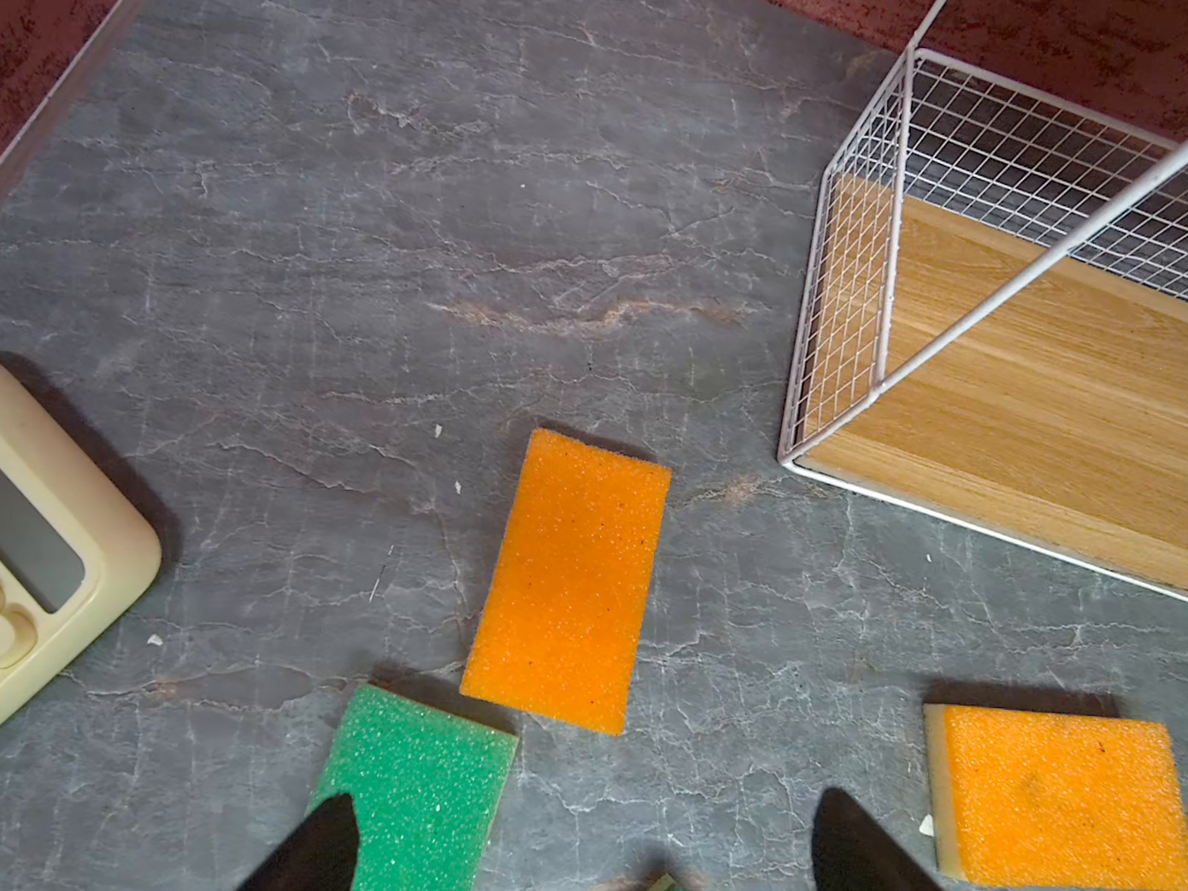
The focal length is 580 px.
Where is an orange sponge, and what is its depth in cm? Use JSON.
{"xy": [553, 654], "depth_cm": 24.7}
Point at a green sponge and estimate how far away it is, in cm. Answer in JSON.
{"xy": [416, 764], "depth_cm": 22.6}
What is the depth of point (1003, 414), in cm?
32.5
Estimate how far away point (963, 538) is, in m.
0.316
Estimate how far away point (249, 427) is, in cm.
27.3
